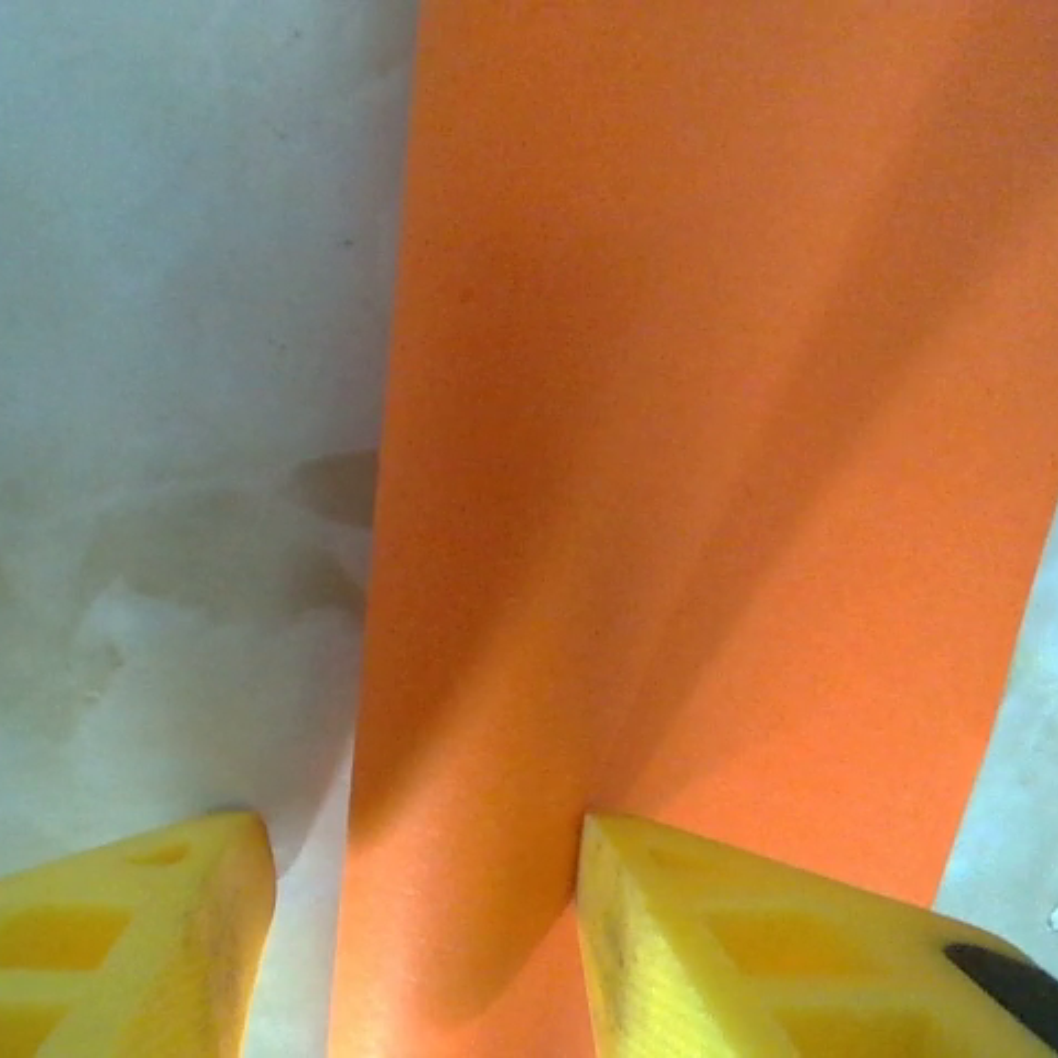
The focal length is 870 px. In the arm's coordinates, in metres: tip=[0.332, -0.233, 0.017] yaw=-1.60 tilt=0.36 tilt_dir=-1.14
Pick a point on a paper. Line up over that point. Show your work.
Paper: at (713, 439)
Going straight down, the gripper lands at: (418, 852)
Offset right in the image ≈ 0.031 m
Offset up in the image ≈ 0.044 m
Image right, in the arm's axes = (cos(yaw), sin(yaw)) = (cos(-1.60), sin(-1.60)) = (-0.029, -1.000)
Image up, in the arm's axes = (-sin(yaw), cos(yaw)) = (1.000, -0.029)
Move = offset right × image right + offset up × image up = 0.031 × (-0.029, -1.000) + 0.044 × (1.000, -0.029) = (0.043, -0.032) m
Target = tip + move = (0.332, -0.233) + (0.043, -0.032) = (0.375, -0.265) m
Distance to move = √(0.043² + (-0.032)²) = 0.054 m
Lined up before moving (within 0.02 m)? 0.054 ≥ 0.02, so no
